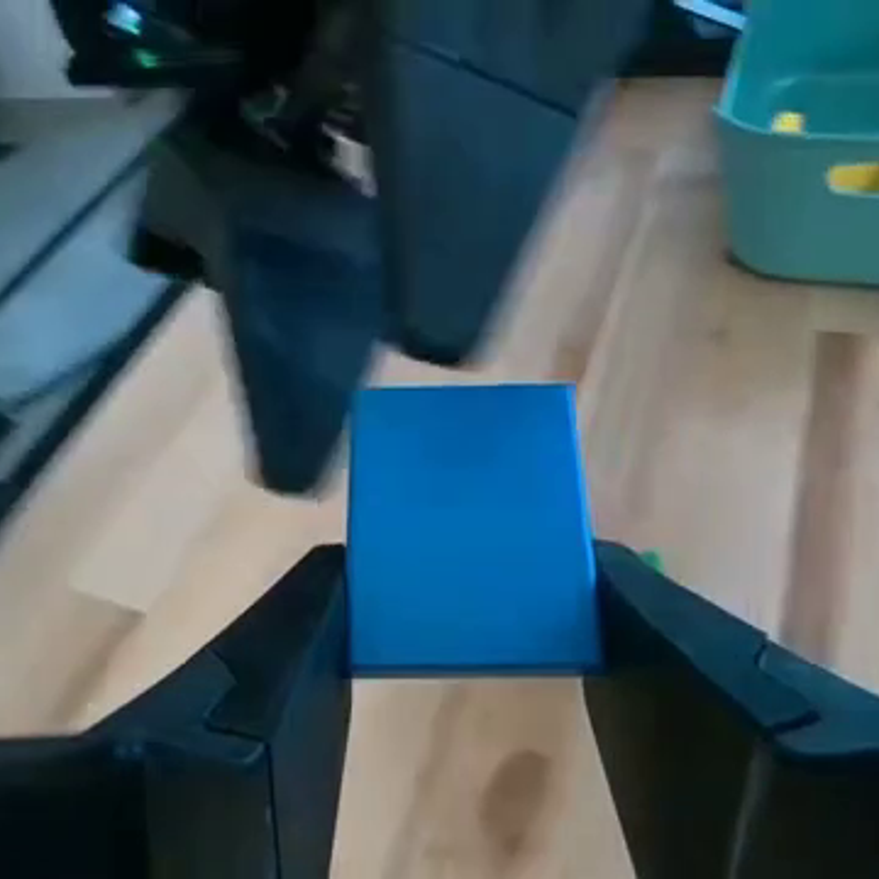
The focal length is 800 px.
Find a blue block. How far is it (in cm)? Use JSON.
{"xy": [470, 523], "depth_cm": 10.0}
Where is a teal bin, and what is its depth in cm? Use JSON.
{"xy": [860, 64], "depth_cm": 42.8}
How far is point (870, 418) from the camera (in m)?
0.301
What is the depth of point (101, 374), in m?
0.414
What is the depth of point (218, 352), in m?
0.406
